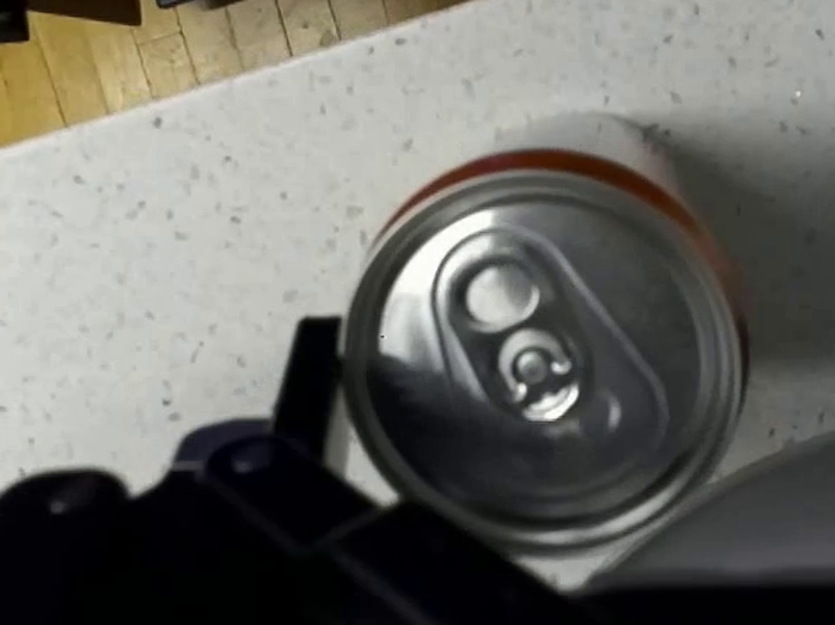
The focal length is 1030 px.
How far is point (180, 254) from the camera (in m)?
0.26
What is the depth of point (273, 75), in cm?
24.5
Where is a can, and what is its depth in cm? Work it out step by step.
Pixel: (543, 350)
Opposite edges: (367, 453), (718, 247)
Size in pixels = √((718 - 367)² + (453 - 247)²) = 407 px
True size ≈ 5.6 cm
Distance from the camera = focal length · true size / size in pixels = 1030 · 5.6 / 407 = 14.2 cm
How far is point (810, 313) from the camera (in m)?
0.23
